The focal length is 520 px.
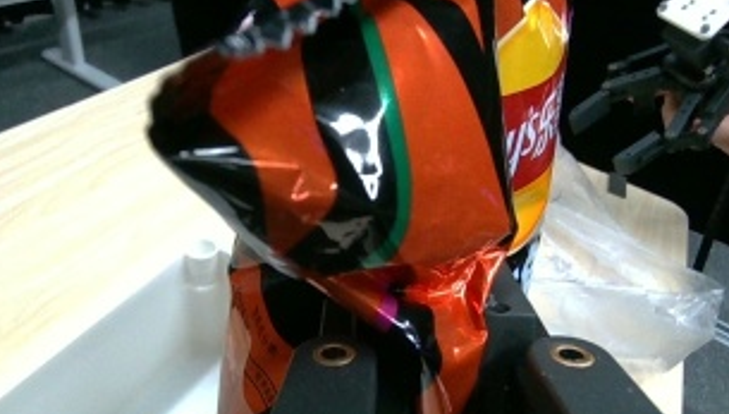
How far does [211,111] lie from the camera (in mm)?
62

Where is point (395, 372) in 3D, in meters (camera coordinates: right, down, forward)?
(0.005, 0.026, 0.079)

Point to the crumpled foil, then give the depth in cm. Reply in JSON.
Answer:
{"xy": [371, 168], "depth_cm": 6.6}

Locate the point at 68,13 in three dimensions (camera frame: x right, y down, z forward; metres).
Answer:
(-0.968, -0.631, 1.750)

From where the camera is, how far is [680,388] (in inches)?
14.97

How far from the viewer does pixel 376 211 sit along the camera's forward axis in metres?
0.067

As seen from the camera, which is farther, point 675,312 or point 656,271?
point 656,271

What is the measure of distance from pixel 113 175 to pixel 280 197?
44.2 cm

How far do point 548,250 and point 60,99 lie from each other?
5.799 feet

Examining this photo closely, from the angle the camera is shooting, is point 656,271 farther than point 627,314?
Yes

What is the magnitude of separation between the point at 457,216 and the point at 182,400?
286 mm

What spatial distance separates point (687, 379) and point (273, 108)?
1.463 m

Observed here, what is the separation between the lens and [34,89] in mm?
1764

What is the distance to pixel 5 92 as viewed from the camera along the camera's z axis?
1.720 m

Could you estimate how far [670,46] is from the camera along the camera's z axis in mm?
455

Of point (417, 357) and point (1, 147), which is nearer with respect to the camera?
point (417, 357)

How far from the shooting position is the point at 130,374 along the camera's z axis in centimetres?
28.2

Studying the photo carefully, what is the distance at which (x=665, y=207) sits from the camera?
581mm
